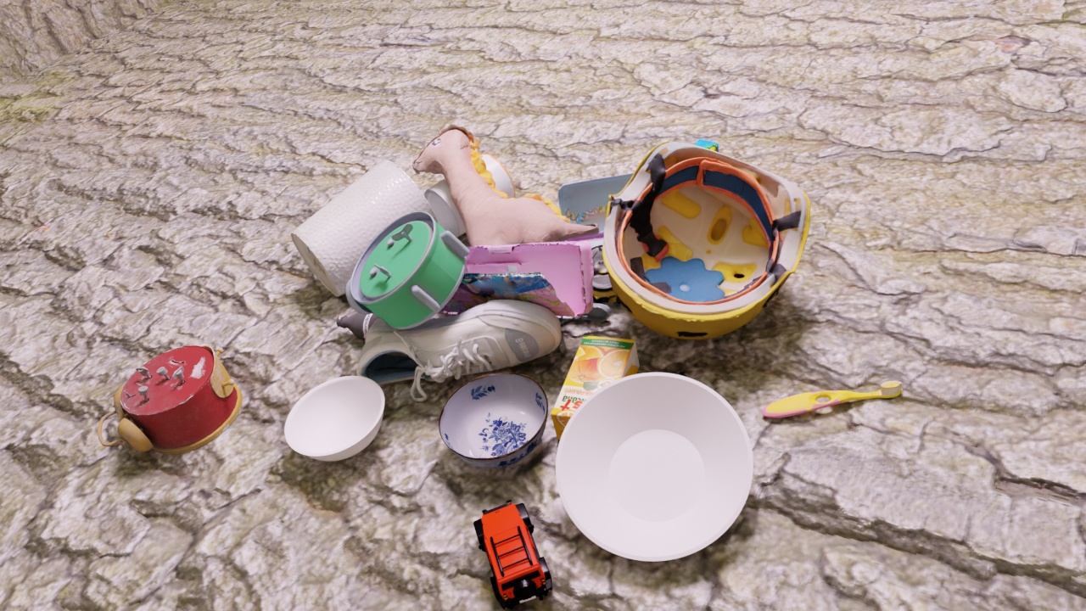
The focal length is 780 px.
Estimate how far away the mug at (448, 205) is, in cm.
111.5
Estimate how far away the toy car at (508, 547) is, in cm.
67.8
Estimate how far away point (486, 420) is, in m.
0.769
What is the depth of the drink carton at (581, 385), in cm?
80.7
